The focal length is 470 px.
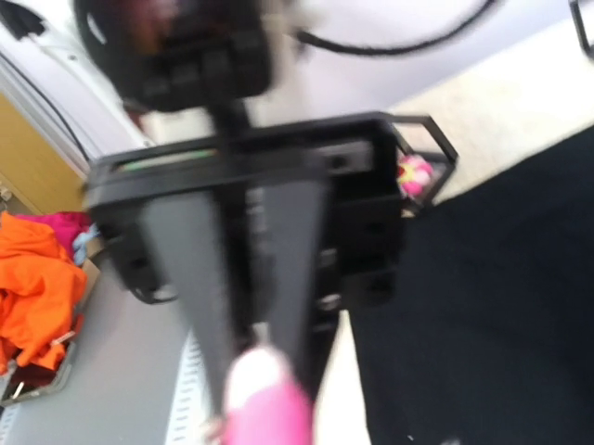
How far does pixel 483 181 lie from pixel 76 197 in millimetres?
1424

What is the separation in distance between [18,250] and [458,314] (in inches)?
26.58

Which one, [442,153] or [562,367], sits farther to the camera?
[442,153]

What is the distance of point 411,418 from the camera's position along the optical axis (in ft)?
1.03

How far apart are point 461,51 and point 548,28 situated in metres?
0.14

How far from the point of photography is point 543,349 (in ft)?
0.96

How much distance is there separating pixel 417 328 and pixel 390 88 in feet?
1.33

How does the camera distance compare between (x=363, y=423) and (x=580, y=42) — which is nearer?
(x=363, y=423)

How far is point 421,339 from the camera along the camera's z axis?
357 millimetres

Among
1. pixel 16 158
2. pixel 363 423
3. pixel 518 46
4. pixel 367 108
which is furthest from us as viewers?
pixel 16 158

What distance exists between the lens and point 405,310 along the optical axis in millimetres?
387

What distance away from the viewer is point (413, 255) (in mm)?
426

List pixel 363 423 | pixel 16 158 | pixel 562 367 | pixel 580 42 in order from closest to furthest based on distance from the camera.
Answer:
pixel 562 367 → pixel 363 423 → pixel 580 42 → pixel 16 158

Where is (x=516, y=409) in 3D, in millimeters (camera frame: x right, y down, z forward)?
(144, 120, 276)

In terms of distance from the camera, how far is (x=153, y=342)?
55.4 cm

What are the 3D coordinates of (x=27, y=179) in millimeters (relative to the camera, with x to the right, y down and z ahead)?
(-893, -146, 1466)

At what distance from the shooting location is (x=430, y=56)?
64.2 cm

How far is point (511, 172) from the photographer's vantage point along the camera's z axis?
0.43 metres

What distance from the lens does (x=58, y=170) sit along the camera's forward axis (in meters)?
1.47

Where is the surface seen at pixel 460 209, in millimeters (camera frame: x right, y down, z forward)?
(159, -13, 432)

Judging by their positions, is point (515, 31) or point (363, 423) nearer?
point (363, 423)

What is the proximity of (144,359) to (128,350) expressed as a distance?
0.04 meters

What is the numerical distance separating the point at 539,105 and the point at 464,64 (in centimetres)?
19.7
